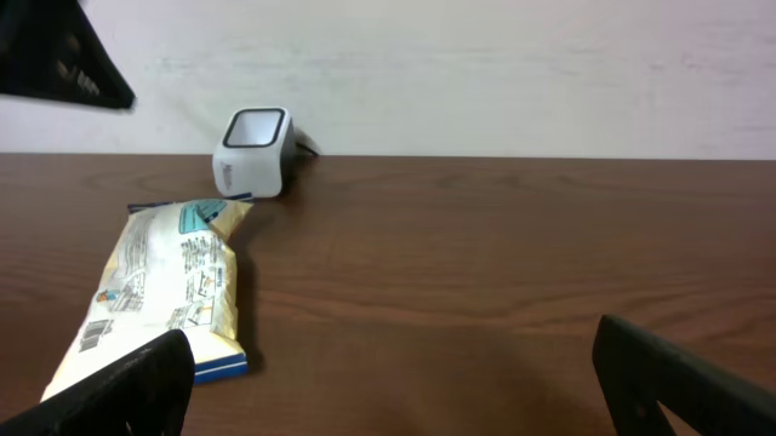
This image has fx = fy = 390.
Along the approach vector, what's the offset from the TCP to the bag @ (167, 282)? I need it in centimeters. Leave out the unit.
18.4
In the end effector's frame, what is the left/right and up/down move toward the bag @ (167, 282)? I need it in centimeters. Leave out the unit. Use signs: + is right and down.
-17.1, 10.3
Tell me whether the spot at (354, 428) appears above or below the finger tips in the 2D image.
below
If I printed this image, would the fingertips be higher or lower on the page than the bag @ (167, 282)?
lower
